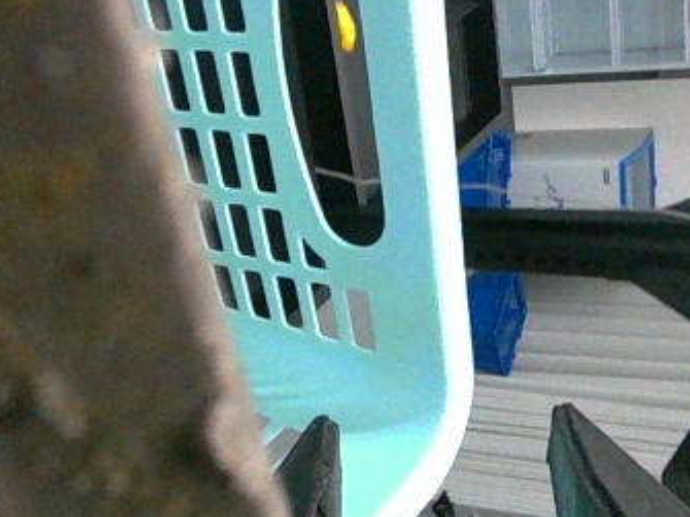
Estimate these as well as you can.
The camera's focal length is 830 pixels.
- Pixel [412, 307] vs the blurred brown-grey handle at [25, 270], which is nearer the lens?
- The blurred brown-grey handle at [25, 270].
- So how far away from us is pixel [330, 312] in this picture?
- 0.277 m.
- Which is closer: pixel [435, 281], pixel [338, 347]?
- Pixel [435, 281].
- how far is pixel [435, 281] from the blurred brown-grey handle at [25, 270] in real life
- 0.194 m.
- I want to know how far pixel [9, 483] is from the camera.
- 0.047 m.
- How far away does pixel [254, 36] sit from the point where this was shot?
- 0.231 m.
